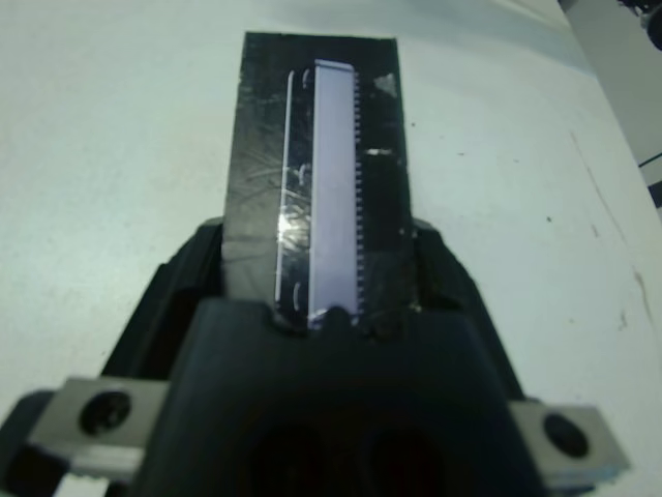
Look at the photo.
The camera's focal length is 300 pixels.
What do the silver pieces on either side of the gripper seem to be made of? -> They seem to be made of metal.
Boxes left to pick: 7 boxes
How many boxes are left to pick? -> 7 boxes
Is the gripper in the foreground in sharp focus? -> No, it's blurry.
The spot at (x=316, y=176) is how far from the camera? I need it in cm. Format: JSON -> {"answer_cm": 9.9}
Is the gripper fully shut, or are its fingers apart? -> Its fingers are apart, with a dark rectangular object between them.
